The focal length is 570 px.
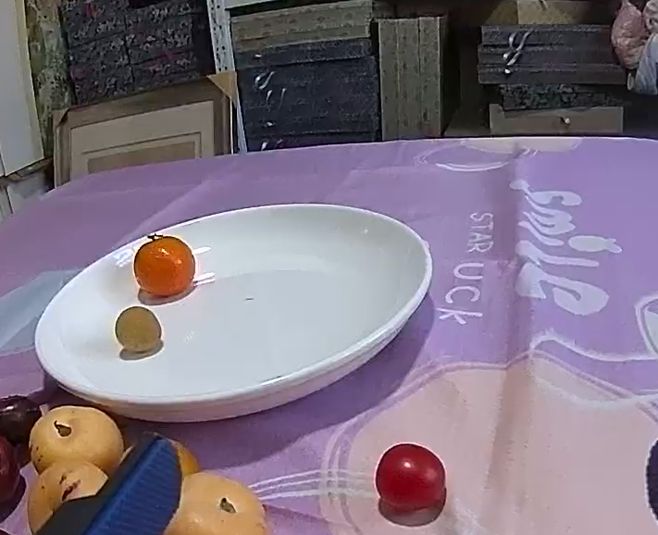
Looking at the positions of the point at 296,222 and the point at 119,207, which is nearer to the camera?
the point at 296,222

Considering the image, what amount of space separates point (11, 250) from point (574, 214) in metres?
0.622

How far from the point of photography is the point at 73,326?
1.159 ft

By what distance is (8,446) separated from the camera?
244mm

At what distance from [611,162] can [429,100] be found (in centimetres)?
89.0

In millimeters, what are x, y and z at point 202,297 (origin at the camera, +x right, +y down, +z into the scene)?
(-90, 21, 397)

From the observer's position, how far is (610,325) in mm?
304

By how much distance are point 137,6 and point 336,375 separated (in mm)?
1721

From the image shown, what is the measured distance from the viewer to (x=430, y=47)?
1.375m

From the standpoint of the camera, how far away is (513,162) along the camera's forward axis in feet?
2.032

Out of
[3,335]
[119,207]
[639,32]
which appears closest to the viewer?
[3,335]

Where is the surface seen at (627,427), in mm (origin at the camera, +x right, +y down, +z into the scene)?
(136, 74, 228)

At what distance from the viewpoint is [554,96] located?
1.297 meters

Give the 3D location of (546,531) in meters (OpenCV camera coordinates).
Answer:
(0.080, 0.101, 0.187)

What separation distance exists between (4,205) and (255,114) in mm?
830

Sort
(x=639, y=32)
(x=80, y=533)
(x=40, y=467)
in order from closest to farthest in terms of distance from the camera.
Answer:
(x=80, y=533), (x=40, y=467), (x=639, y=32)

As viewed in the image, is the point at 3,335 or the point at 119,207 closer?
the point at 3,335

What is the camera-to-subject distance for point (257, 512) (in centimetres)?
19.7

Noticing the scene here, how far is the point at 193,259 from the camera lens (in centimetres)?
40.9

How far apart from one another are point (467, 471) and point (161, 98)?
4.942 feet

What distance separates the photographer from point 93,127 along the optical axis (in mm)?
1582

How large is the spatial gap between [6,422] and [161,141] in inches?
54.56

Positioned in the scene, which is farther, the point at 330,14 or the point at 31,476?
the point at 330,14
